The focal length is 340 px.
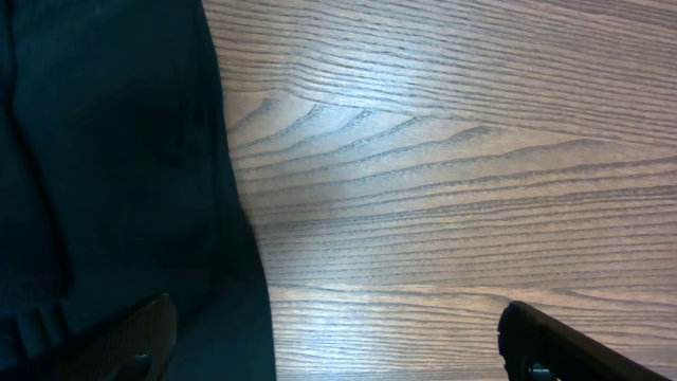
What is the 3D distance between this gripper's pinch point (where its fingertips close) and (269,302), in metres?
0.15

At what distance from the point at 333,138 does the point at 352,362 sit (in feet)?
0.55

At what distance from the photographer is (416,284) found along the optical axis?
252mm

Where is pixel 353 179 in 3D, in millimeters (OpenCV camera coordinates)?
(9, -8, 227)

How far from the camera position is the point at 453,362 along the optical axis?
0.27 metres

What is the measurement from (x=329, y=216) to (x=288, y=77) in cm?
9.1

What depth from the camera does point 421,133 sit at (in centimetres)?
22.7

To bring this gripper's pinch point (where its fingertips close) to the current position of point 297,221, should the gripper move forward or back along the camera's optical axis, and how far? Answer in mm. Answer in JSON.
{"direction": "forward", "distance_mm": 132}

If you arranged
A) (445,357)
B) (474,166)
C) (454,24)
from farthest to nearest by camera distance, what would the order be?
(445,357) → (474,166) → (454,24)

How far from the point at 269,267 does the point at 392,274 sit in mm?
87

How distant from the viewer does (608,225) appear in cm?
26.8

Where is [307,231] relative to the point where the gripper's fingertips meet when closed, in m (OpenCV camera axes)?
(-0.021, -0.007, 0.134)

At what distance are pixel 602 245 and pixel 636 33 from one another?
156mm

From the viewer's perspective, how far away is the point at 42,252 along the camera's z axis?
0.592ft

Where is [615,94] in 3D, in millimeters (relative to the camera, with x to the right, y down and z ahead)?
(197, -70, 244)

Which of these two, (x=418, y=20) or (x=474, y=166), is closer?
(x=418, y=20)

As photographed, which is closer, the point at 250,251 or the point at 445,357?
the point at 250,251

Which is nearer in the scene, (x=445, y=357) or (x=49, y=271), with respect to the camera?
(x=49, y=271)

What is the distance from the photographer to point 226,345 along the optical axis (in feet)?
0.75

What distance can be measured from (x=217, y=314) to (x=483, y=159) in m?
0.21

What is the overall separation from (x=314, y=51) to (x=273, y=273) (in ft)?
0.47

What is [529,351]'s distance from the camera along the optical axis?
8.1 centimetres

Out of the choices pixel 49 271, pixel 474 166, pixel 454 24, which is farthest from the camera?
pixel 474 166

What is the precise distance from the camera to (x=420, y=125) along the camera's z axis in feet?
0.74

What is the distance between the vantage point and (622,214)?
0.27m

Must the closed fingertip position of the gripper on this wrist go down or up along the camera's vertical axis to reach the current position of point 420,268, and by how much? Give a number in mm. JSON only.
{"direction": "down", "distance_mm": 22}

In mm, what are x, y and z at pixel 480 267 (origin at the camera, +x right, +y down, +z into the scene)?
(106, 57, 257)
